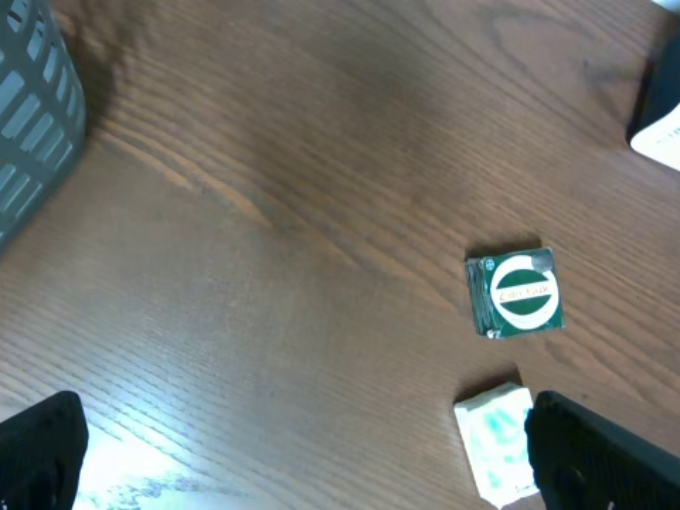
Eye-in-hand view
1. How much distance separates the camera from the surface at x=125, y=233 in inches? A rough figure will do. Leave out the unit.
13
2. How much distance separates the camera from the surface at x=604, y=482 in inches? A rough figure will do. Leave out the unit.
3
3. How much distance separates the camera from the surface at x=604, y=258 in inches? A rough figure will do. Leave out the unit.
16
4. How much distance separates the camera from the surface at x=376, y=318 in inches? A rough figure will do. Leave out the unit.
14
